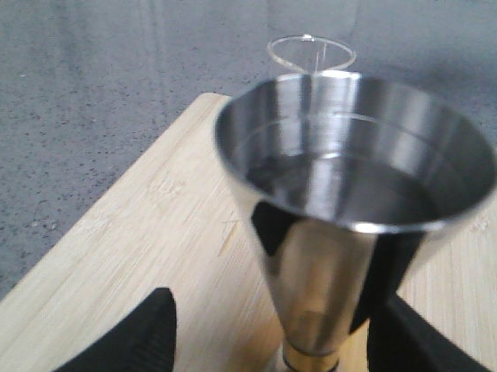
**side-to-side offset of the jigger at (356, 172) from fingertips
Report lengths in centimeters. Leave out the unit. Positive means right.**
1.8

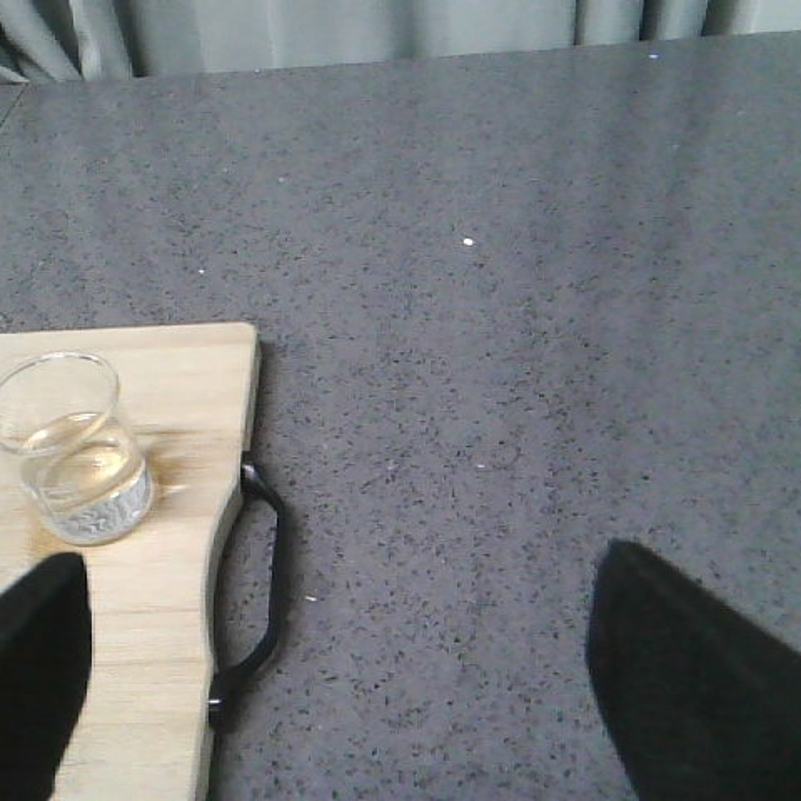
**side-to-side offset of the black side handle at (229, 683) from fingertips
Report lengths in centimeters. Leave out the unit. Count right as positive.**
-4.0

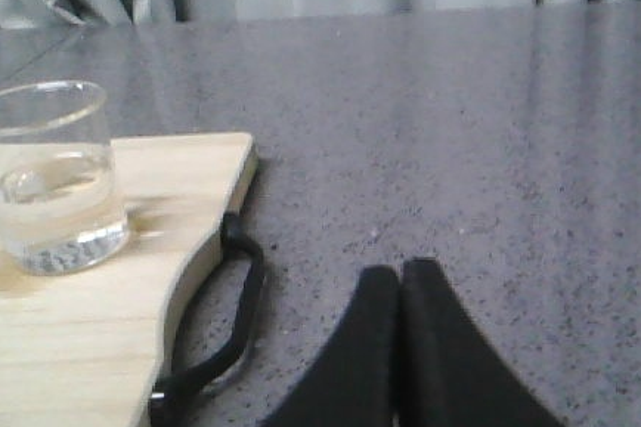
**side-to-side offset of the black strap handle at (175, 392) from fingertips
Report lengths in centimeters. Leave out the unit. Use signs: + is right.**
-6.8

